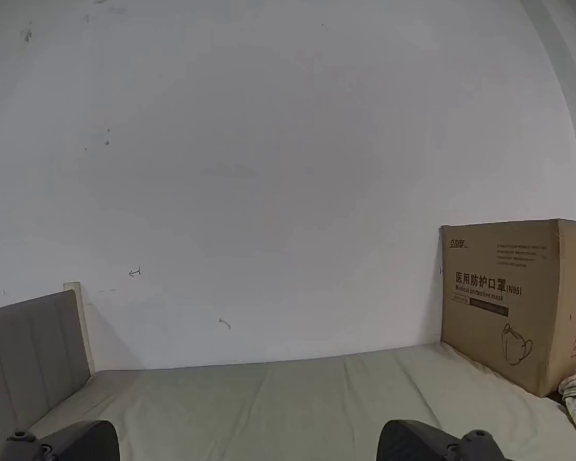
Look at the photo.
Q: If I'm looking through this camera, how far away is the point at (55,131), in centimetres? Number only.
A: 101.4
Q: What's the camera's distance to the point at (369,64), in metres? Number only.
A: 1.210
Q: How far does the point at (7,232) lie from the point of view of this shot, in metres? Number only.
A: 0.941
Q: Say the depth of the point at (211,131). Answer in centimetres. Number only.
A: 110.5
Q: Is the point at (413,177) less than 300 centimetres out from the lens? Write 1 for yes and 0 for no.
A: 1
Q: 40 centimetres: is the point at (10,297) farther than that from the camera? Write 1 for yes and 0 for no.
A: 1
